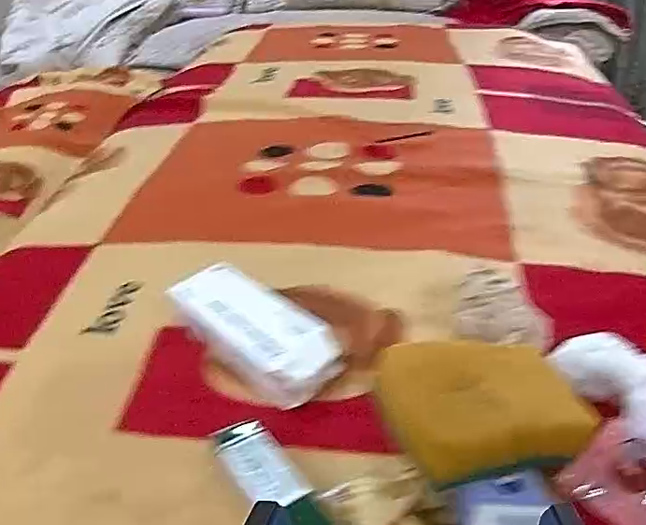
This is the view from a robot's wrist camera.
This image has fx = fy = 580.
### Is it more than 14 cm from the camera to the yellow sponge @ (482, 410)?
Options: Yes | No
Yes

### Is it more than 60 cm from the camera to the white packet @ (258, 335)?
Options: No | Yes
No

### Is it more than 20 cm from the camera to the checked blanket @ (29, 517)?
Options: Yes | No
Yes

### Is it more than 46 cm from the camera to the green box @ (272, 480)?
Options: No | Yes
No

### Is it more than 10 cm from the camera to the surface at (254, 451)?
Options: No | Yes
Yes

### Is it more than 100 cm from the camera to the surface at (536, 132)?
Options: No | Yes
No

